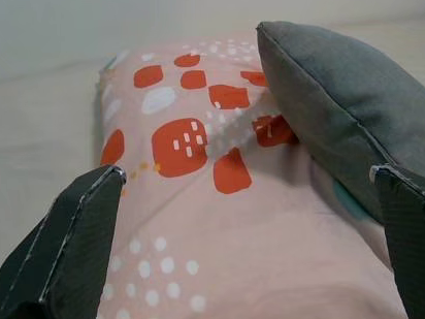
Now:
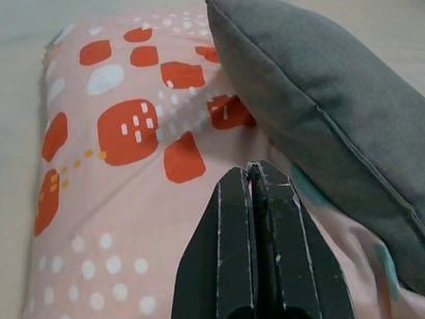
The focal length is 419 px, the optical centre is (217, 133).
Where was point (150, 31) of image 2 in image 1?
[198, 57]
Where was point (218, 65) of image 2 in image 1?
[262, 88]
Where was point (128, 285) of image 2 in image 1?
[180, 284]
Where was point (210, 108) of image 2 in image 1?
[255, 127]
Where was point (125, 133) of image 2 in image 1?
[177, 149]
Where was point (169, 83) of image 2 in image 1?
[217, 104]
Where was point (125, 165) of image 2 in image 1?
[177, 177]
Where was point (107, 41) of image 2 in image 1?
[159, 66]
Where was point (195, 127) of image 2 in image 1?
[241, 144]
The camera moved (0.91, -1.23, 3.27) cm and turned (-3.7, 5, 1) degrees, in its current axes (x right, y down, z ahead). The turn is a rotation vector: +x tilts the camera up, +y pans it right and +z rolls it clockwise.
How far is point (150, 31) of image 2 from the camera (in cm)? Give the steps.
Same point in image 1: (198, 57)
Lens distortion: small
Corrected for the turn = (198, 57) rotated by (3.7, -5, -1) degrees = (159, 29)
Parallax in x = 159 - 150 = 9 px, too small to triangulate
Depth by eye ≈ 58.6 cm
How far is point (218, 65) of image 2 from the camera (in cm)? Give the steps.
Same point in image 1: (262, 88)
Lens distortion: small
Corrected for the turn = (262, 88) rotated by (3.7, -5, -1) degrees = (224, 60)
Parallax in x = 224 - 218 = 6 px, too small to triangulate
Depth by eye ≈ 52.9 cm
